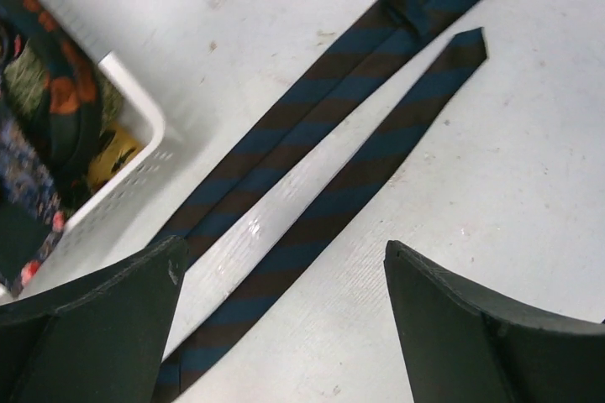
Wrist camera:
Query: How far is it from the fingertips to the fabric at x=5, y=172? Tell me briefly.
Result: Looks like 0.204 metres.
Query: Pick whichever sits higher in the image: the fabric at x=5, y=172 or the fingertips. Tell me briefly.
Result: The fabric at x=5, y=172 is higher in the image.
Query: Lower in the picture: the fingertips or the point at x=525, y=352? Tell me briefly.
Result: The point at x=525, y=352 is lower in the picture.
